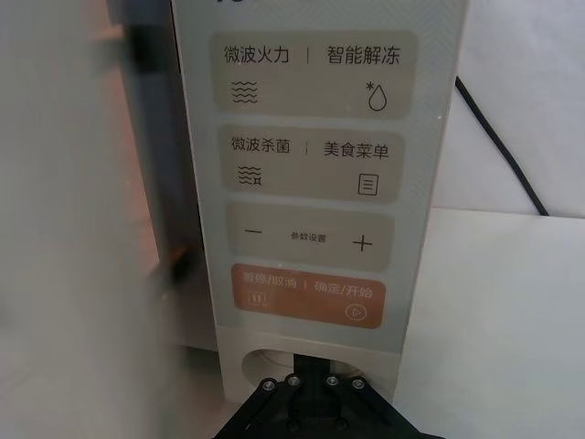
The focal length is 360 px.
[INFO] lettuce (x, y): No lettuce in view
